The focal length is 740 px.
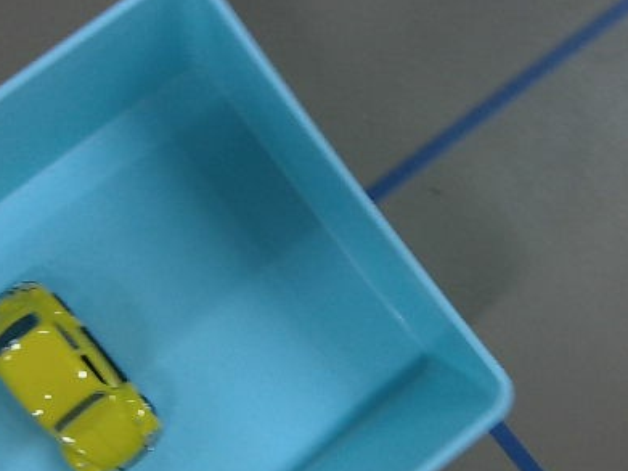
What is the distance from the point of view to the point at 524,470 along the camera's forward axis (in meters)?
0.445

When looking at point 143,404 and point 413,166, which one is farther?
point 413,166

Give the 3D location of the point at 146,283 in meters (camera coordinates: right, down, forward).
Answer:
(-0.095, 0.027, 0.422)

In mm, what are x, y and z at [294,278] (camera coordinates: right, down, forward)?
(-11, 25, 430)

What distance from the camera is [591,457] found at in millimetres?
452

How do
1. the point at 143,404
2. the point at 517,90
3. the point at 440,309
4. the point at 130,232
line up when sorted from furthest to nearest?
the point at 517,90 → the point at 130,232 → the point at 143,404 → the point at 440,309

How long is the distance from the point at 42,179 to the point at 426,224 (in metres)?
0.226

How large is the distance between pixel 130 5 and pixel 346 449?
0.258 m

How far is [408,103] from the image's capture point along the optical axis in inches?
17.72

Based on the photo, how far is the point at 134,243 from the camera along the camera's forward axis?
425 millimetres

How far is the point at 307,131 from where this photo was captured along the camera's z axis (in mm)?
340

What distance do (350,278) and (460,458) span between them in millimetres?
129

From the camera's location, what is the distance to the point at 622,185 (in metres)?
0.461

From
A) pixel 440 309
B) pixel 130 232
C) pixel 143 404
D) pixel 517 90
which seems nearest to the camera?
pixel 440 309

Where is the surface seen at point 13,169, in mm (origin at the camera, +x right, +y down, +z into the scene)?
(-158, -35, 390)

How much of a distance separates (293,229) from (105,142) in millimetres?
118

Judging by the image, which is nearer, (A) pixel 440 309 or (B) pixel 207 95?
(A) pixel 440 309

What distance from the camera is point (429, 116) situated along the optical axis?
1.482ft

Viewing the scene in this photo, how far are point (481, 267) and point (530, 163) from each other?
0.072 m

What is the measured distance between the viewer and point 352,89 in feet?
1.464

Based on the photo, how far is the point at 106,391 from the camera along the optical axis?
386 millimetres

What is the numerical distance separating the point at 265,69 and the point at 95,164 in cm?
13.7

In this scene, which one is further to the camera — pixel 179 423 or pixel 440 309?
pixel 179 423
